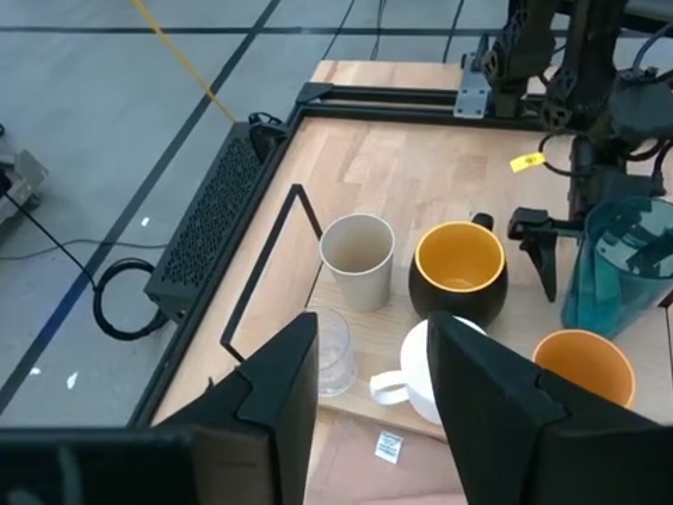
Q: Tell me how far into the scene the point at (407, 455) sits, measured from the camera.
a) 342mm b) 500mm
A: b
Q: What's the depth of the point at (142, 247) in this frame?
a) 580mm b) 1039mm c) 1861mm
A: c
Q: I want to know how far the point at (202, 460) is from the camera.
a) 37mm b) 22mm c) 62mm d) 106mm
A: a
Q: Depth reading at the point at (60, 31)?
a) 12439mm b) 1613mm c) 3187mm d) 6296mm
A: c
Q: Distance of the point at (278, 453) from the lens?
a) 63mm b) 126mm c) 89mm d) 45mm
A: a
